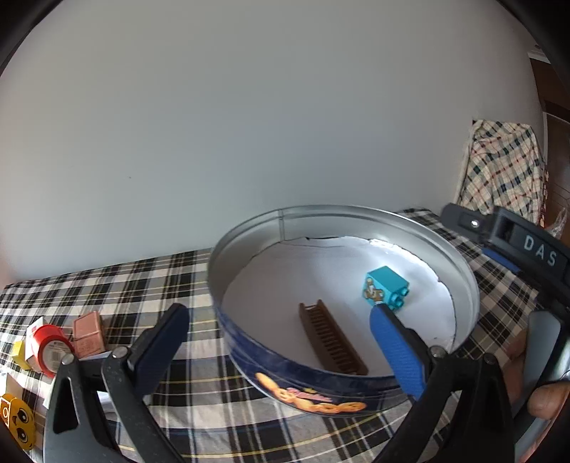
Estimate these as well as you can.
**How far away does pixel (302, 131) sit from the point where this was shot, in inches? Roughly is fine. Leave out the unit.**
13

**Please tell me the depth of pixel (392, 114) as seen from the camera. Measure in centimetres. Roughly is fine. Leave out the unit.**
34

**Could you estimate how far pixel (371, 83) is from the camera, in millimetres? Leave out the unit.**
298

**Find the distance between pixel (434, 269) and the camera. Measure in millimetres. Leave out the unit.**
221

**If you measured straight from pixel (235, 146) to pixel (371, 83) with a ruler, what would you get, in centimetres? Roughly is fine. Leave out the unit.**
28

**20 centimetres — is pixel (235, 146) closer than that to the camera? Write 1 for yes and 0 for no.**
0

